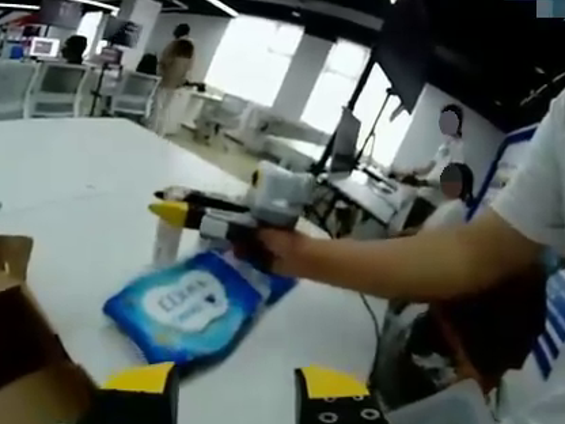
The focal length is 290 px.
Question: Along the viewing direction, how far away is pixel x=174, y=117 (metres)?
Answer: The camera is 3.493 metres from pixel x=174, y=117.

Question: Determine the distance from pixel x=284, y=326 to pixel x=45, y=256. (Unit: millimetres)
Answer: Close to 355 millimetres.

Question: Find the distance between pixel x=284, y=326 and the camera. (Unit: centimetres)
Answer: Roughly 39.1 centimetres.

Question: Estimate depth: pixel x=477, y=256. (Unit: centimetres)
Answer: Pixel x=477, y=256 sits about 30.5 centimetres away.

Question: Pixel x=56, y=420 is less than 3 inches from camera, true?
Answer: no

